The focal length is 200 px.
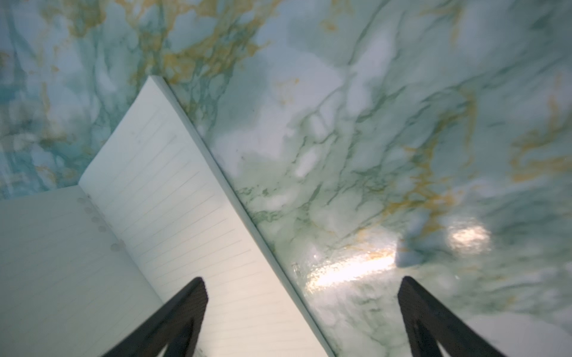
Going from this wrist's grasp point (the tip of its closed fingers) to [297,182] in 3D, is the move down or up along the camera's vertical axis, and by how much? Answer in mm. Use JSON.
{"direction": "up", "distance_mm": 47}

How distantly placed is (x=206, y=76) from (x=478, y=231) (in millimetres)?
147

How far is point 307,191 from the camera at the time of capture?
107mm

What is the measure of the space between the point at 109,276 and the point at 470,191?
253 millimetres

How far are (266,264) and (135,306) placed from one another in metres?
0.134

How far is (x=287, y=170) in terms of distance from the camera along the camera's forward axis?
10.7 centimetres

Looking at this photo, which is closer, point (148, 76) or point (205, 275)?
point (148, 76)

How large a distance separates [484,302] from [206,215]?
15.8cm

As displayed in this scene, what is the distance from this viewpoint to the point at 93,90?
13.8 cm

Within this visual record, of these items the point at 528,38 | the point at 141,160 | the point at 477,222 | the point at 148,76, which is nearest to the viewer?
the point at 528,38

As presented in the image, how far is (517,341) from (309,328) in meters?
0.107

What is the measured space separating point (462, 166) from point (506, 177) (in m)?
0.015

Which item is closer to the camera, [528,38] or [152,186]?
[528,38]

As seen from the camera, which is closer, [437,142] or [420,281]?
[437,142]

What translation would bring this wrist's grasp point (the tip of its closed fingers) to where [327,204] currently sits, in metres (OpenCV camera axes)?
(0.017, -0.036, 0.010)

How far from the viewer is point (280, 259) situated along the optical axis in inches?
5.00

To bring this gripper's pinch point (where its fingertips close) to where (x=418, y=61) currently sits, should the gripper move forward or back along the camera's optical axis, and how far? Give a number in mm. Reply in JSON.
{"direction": "back", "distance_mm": 20}

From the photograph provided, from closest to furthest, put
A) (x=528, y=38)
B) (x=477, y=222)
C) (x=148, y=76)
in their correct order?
(x=528, y=38), (x=477, y=222), (x=148, y=76)

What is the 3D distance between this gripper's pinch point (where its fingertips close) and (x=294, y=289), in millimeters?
40

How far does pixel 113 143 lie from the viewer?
14.4 cm

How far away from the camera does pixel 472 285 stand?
9.4 cm

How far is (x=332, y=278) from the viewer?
0.118m

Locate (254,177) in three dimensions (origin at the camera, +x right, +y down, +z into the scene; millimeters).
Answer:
(-22, 1, 114)

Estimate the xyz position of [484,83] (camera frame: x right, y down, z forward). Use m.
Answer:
(0.068, -0.031, 0.071)

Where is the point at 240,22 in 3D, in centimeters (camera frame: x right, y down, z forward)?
(-2.5, -6.6, 9.2)

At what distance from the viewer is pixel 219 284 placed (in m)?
0.152

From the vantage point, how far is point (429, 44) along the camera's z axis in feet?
0.240
